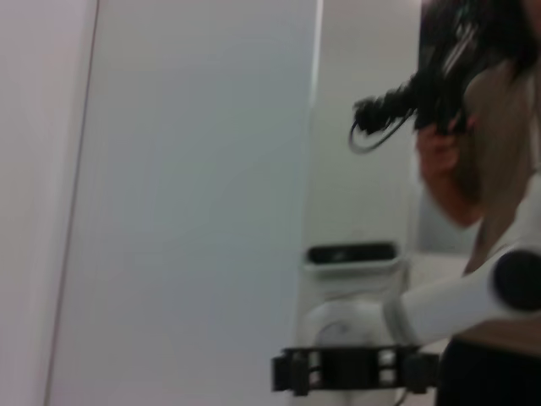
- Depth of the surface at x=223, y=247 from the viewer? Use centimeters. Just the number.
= 82.7
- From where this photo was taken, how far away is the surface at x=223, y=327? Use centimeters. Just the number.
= 80.8
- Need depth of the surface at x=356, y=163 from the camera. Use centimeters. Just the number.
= 189.5
